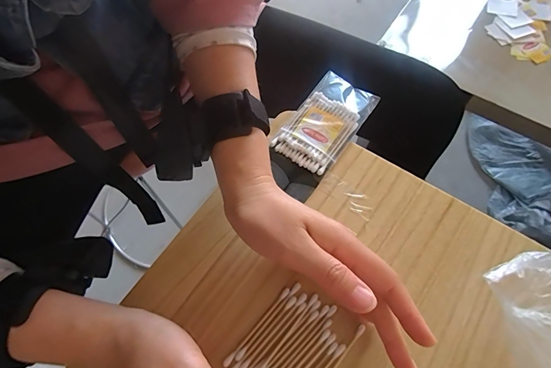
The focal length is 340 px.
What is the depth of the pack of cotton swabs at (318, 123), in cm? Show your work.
Edges: (352, 85), (293, 163)
Real size ≈ 10.0 cm
Size in the image = √((352 - 293)² + (163 - 85)²) = 98 px
Depth = focal length · real size / size in the image = 340 · 10.0 / 98 = 34.7 cm
